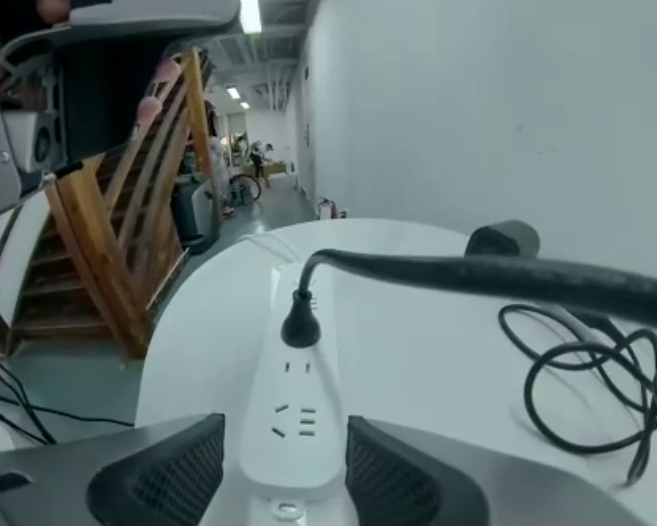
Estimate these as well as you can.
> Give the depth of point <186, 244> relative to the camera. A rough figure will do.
1.92 m.
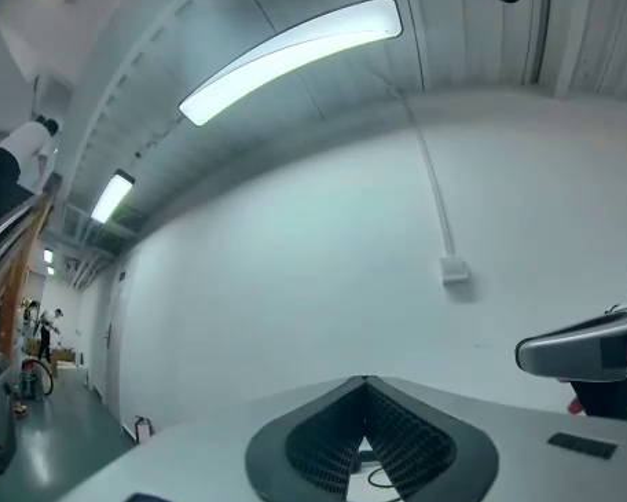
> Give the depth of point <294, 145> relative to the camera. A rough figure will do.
1.39 m.
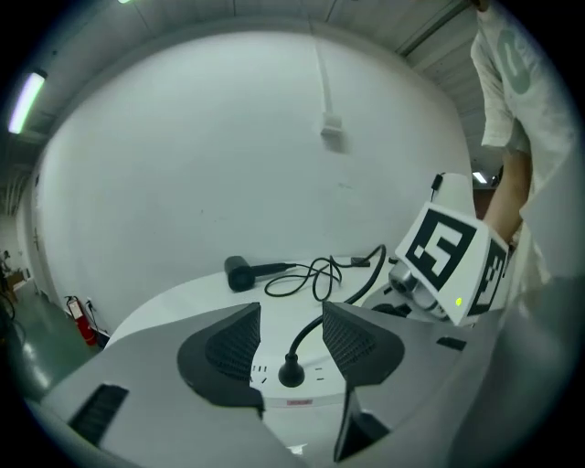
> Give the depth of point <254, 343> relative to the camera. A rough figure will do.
0.10 m.
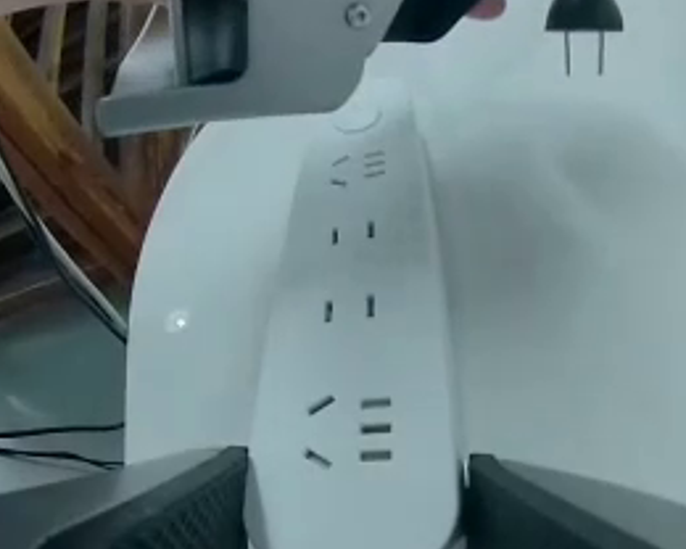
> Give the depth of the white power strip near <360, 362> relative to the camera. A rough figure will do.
0.10 m.
